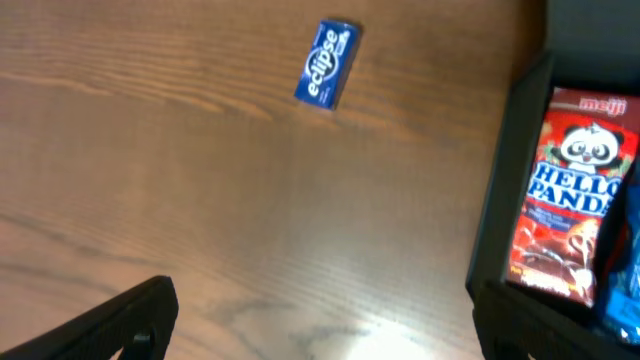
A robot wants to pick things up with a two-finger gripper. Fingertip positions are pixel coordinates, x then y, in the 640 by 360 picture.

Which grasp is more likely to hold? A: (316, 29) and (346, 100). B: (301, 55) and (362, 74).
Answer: B

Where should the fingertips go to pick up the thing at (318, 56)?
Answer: [[302, 61], [357, 78]]

